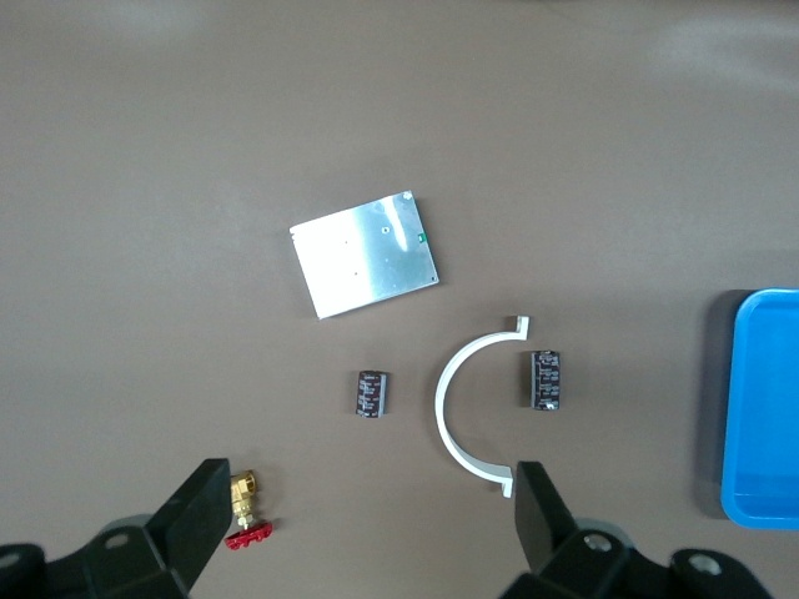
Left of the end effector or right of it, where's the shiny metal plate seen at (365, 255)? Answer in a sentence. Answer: To bring the tool in line with the shiny metal plate seen at (365, 255), nudge it left.
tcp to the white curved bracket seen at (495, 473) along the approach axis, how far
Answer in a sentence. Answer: Measured along the approach axis, the fingertips are short of the white curved bracket seen at (495, 473) by 35.5 centimeters.
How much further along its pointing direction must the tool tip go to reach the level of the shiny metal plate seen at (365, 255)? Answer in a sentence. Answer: The forward distance from the fingertips along the gripper's pointing direction to the shiny metal plate seen at (365, 255) is 34.0 centimeters.
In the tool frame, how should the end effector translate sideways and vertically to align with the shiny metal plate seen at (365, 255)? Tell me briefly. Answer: Go 3.0 centimeters to the left and 8.3 centimeters up.
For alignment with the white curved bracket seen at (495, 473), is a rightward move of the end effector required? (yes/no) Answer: yes
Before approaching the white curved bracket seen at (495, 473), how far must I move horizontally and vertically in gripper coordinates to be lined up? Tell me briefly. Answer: Move 11.0 centimeters to the right and 15.5 centimeters down.
